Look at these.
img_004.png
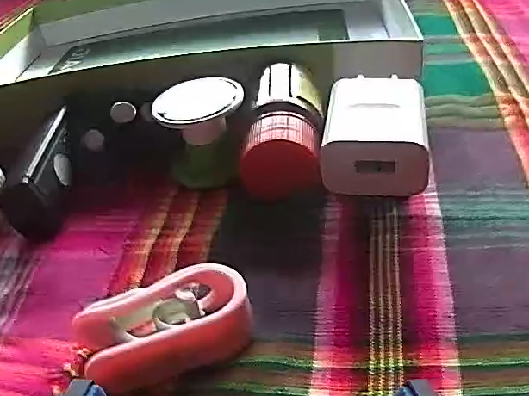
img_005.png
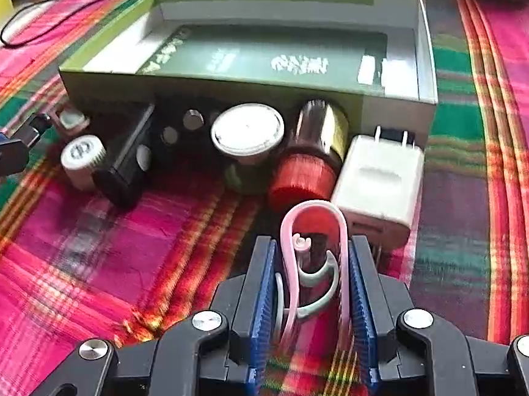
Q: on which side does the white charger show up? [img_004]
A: right
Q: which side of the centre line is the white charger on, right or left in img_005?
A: right
